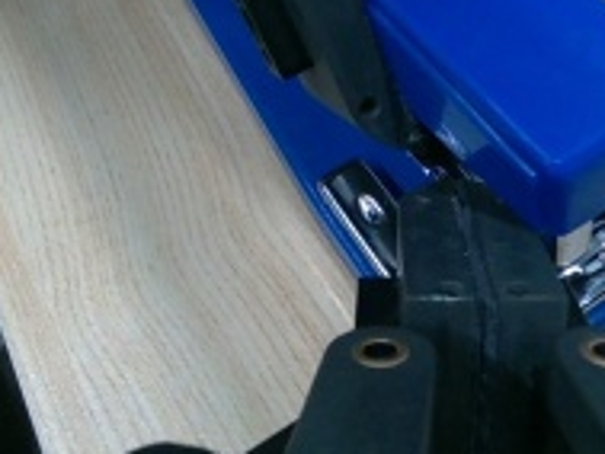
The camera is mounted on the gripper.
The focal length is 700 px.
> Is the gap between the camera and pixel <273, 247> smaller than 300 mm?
Yes.
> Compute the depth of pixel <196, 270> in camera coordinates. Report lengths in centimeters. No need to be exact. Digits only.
14
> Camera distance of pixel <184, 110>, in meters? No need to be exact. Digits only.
0.16
